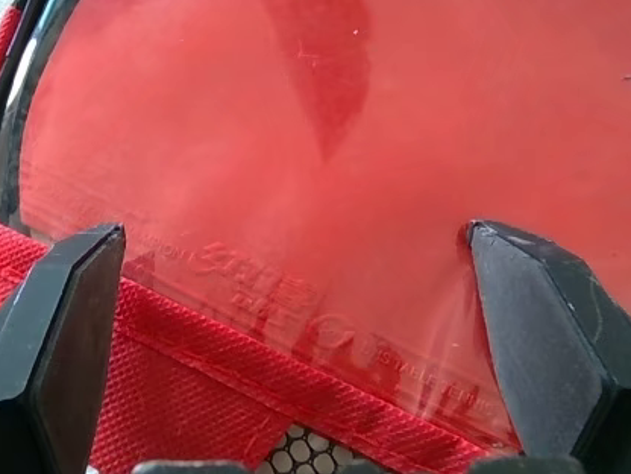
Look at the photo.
### Checking: how far is the ping-pong paddle seen at (x=378, y=104) from my camera right now? Measure in mm. Return JSON.
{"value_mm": 143}

### Is the distance from the camera to the surface at (x=244, y=377) greater than the distance to the surface at (x=160, y=25)? Return JSON.
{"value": false}

### Estimate depth: the surface at (x=530, y=221). Measure in mm. Return JSON.
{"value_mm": 135}

### The surface at (x=202, y=473) and the surface at (x=475, y=91): how much farther off is the second one? Measure in mm. Return JSON.
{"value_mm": 81}

### Are the camera and the surface at (x=548, y=426) separated by more than 50mm? Return JSON.
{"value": true}

### What's the camera's distance to the surface at (x=332, y=192)? Measure in mm. Return JSON.
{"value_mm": 137}

### If you measured straight from the surface at (x=244, y=377) to the ping-pong paddle seen at (x=378, y=104) with a ruler, what would you get? Measure in mm. Return JSON.
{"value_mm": 70}

### Measure how far the surface at (x=332, y=192) and the surface at (x=160, y=25) are from each other. Measure in mm. Return JSON.
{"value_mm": 63}

